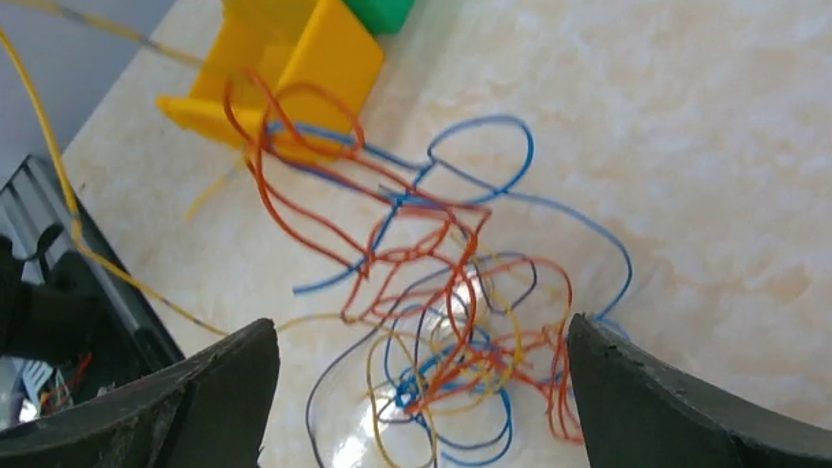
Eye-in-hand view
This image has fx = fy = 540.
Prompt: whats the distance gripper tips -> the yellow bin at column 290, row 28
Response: ~38.8 cm

